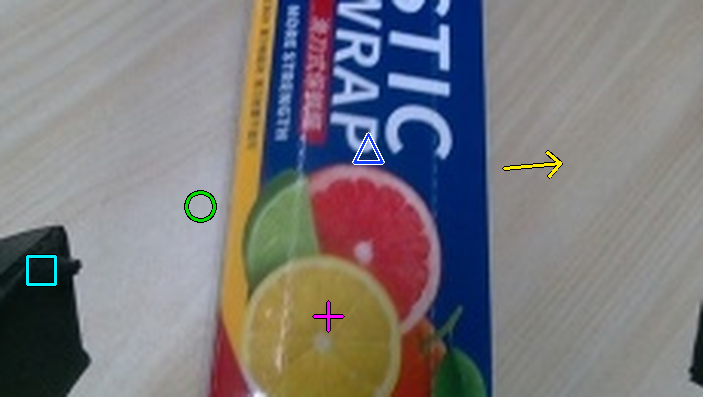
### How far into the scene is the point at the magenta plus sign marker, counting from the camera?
11.8 centimetres

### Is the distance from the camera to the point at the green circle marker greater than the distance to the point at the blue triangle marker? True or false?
true

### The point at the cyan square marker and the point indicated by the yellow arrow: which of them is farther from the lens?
the point indicated by the yellow arrow

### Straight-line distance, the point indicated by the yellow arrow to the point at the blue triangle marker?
9.5 centimetres

